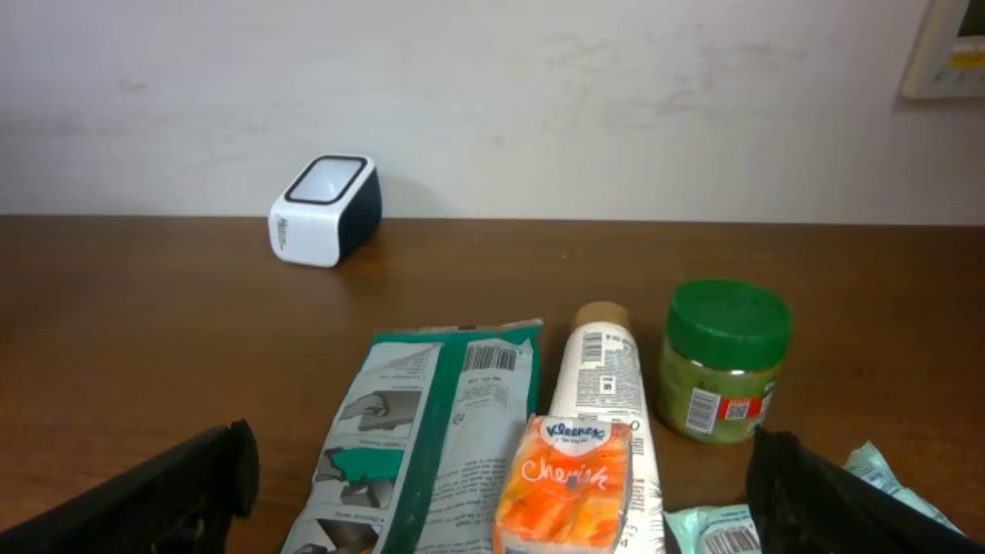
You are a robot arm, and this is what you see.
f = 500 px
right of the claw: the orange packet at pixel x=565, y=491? yes
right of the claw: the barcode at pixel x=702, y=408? yes
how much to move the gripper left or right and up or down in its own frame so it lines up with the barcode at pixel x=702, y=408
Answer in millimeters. right: 126 mm / down: 123 mm
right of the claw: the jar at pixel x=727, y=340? yes
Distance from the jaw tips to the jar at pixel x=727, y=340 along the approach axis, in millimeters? 158 mm
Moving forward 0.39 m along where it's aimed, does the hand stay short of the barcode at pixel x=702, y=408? no
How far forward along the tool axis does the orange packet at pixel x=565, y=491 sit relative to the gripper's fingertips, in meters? 0.089 m
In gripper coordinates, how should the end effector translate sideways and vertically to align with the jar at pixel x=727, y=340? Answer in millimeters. right: 127 mm / down: 72 mm
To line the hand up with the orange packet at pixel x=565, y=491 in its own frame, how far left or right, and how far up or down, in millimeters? right: 34 mm / down: 108 mm
